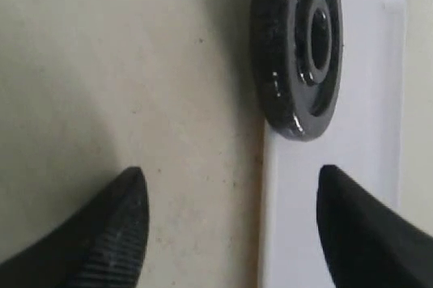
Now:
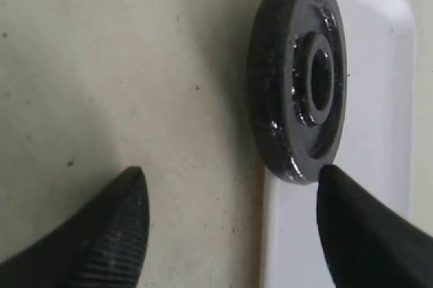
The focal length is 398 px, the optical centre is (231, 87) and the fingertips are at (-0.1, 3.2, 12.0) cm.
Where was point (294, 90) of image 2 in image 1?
[295, 46]
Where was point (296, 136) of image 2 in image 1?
[297, 91]
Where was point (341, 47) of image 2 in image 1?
[337, 10]
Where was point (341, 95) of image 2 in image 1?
[338, 58]
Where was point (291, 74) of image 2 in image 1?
[293, 27]
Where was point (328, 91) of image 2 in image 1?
[325, 52]
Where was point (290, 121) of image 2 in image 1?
[292, 74]
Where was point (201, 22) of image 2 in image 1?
out of view
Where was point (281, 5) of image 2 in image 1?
out of view
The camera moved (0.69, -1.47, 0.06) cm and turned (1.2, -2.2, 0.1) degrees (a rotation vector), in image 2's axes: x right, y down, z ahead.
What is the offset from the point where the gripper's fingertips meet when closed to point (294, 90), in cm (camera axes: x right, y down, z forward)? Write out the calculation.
Same point in image 1: (295, 46)
Lens distortion: small
With the camera's turn undone = (295, 46) rotated by (-1.2, 2.2, -0.1) degrees = (311, 54)
Disparity in y = 54 - 90 = -36 px
Pixels from centre = 54 - 87 = -33 px
Depth = (focal length * move down - pixels from centre * move ahead) / disparity = (398 * (-1.47) - (-33) * 0.06) / (-36) = (-585.06 - (-1.98)) / (-36) = -583.08 / (-36) = 16.2 cm
Right of the camera = (x - centre x) * depth / focal length = (294 - 231) * 16.2 / 398 = 2.6 cm
Down from the camera = (y - centre y) * depth / focal length = (90 - 87) * 16.2 / 398 = 0.1 cm
From the fingertips = (right, down, depth) - fingertips = (2.6, 0.1, 16.2) - (-0.1, 3.2, 12.0) = (2.7, -3.1, 4.2) cm
Would closing now pinch that exact spot? no
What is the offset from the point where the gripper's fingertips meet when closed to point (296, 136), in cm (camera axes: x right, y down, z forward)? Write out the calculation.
Same point in image 1: (297, 91)
Lens distortion: small
With the camera's turn undone = (297, 91) rotated by (-1.2, 2.2, -0.1) degrees = (313, 99)
Disparity in y = 99 - 136 = -37 px
Pixels from centre = 99 - 87 = 12 px
Depth = (focal length * move down - pixels from centre * move ahead) / disparity = (398 * (-1.47) - 12 * 0.06) / (-37) = (-585.06 - 0.72) / (-37) = -585.78 / (-37) = 15.8 cm
Right of the camera = (x - centre x) * depth / focal length = (296 - 231) * 15.8 / 398 = 2.6 cm
Down from the camera = (y - centre y) * depth / focal length = (136 - 87) * 15.8 / 398 = 1.9 cm
From the fingertips = (right, down, depth) - fingertips = (2.6, 1.9, 15.8) - (-0.1, 3.2, 12.0) = (2.7, -1.3, 3.8) cm
Would closing now pinch that exact spot? no
